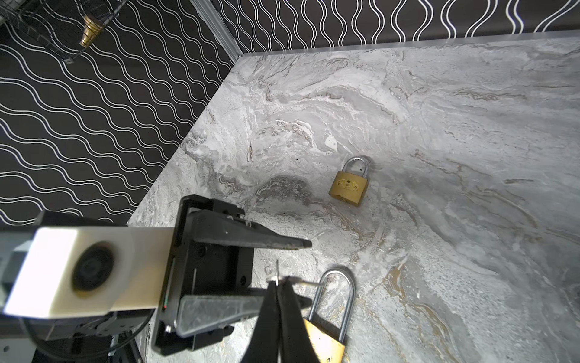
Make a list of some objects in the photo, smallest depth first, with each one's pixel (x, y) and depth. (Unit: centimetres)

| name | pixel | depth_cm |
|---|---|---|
| brass padlock | [327, 349] | 23.6 |
| gold metal object | [327, 349] | 23.6 |
| brass padlock | [351, 188] | 30.2 |
| gold metal object | [93, 28] | 37.8 |

